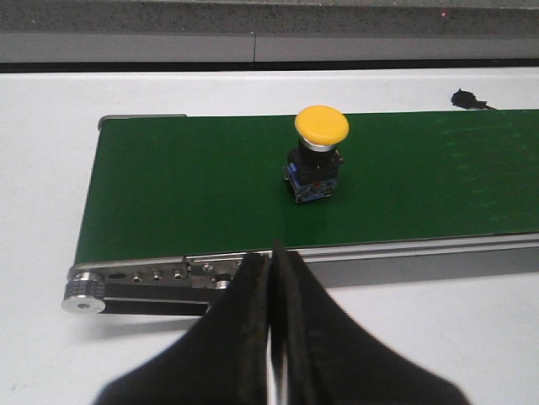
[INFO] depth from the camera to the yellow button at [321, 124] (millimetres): 288
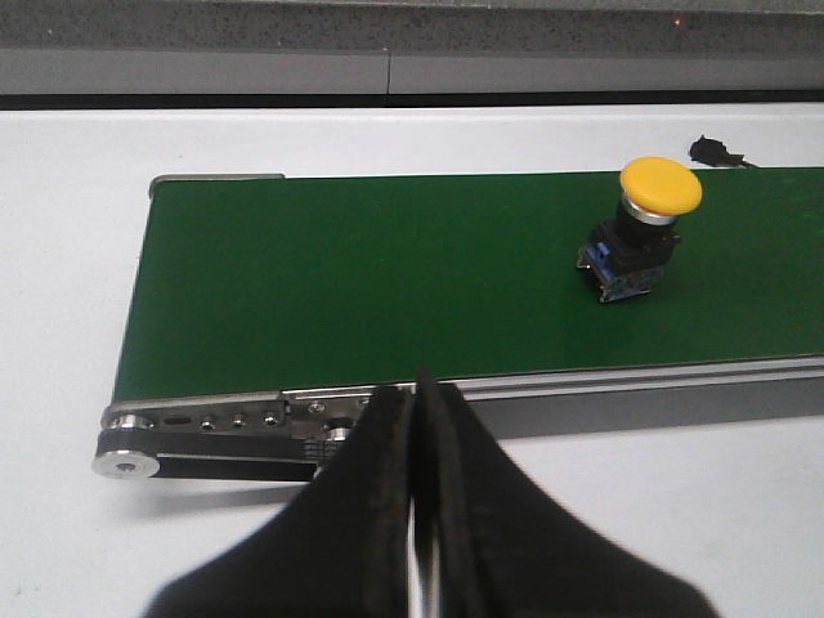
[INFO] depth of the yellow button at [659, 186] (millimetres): 300
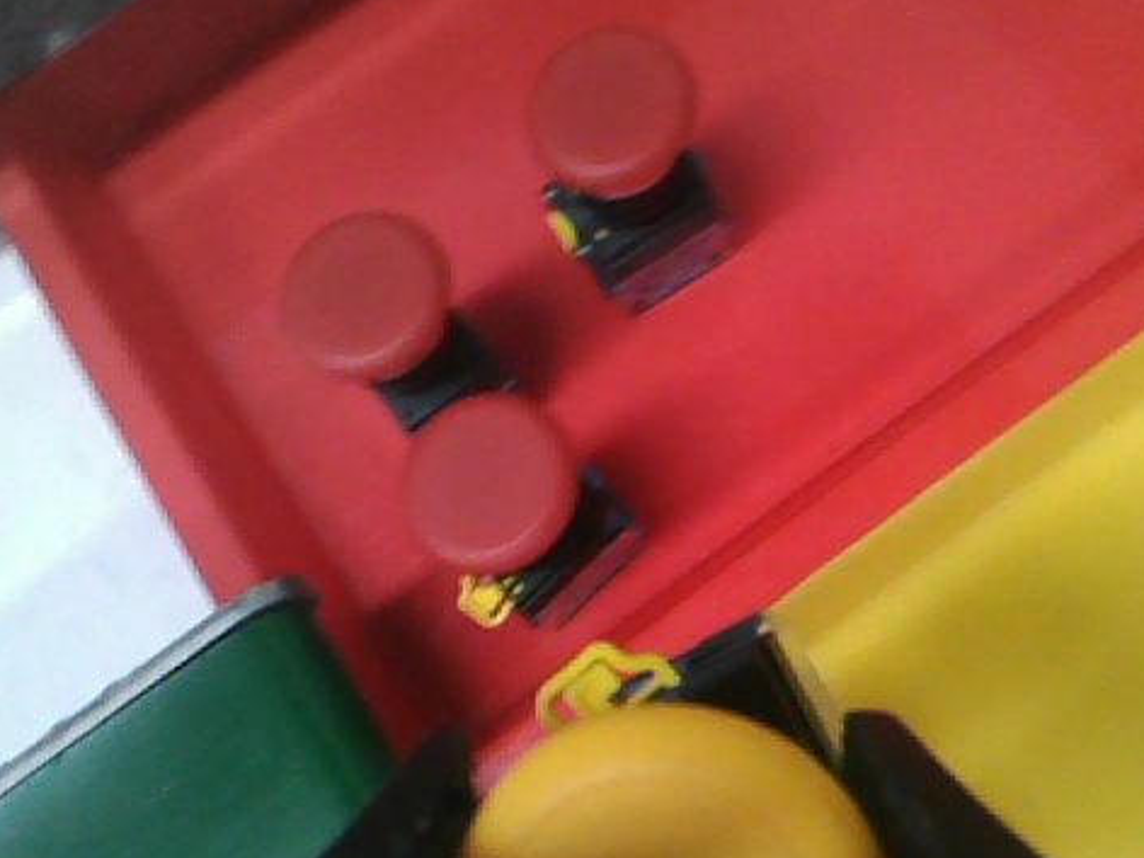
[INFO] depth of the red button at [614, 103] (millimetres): 266
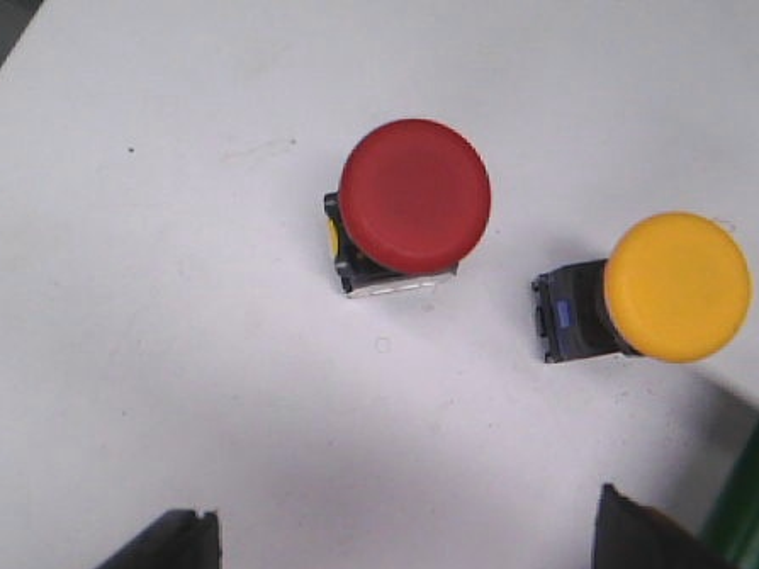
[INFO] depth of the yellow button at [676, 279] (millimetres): 215
